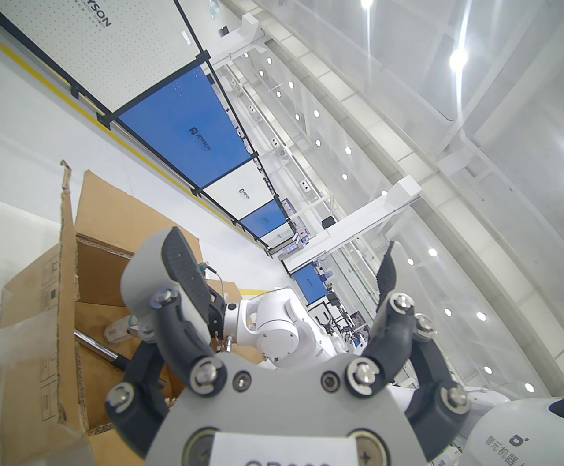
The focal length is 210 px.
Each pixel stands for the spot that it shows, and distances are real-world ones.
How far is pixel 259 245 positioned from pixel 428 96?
5.13 m

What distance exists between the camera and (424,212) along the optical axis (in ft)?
18.11

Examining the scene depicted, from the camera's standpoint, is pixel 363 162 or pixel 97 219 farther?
pixel 363 162

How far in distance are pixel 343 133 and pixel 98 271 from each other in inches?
281.19

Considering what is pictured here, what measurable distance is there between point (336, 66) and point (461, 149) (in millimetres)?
4171

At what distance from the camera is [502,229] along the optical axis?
444.2 centimetres

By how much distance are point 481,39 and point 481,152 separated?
81.25 inches

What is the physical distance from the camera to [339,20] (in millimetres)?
5066

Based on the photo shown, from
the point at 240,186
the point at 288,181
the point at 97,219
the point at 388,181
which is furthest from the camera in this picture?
the point at 288,181

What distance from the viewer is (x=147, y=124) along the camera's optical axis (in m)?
2.04

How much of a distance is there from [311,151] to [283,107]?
6.677 ft

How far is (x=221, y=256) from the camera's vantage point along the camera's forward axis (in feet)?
9.17

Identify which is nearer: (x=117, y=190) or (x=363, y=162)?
(x=117, y=190)

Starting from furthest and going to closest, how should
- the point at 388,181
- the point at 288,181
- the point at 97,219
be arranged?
the point at 288,181
the point at 388,181
the point at 97,219

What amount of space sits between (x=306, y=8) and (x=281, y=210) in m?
5.96

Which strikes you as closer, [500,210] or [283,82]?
[500,210]

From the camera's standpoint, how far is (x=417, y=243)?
6180mm

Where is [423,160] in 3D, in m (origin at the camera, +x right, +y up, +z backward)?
(3.441, 1.823, -5.178)

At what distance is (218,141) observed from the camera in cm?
261.2

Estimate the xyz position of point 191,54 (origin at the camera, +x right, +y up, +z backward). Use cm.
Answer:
(-83.7, 157.0, -175.2)

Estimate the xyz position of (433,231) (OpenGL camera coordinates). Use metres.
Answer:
(3.921, 0.052, -5.530)

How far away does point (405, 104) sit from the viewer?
194.85 inches

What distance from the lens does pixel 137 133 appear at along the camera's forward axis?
6.783 ft
